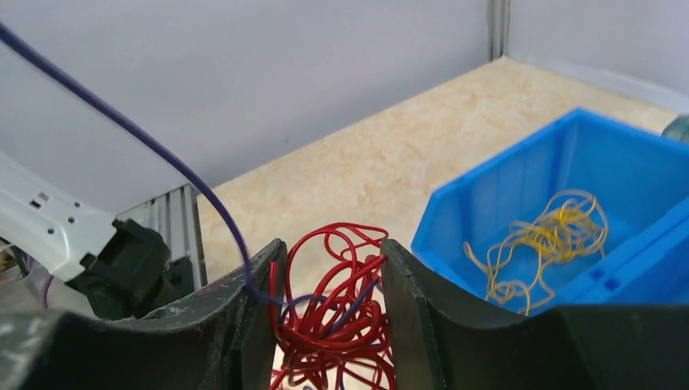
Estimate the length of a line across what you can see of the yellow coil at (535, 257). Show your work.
Physical size ≈ 13.9 cm
Edge pixels: (487, 283), (606, 220)
Apparent size = sqrt((606 - 487)^2 + (283 - 220)^2) = 135 px
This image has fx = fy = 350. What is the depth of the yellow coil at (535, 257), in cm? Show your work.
Depth = focal length * physical size / apparent size = 350 * 13.9 / 135 = 36.0 cm
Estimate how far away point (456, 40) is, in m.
0.749
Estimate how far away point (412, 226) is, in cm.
47.1
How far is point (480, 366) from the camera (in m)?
0.051
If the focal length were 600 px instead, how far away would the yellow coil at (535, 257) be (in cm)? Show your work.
Depth = focal length * physical size / apparent size = 600 * 13.9 / 135 = 61.8 cm
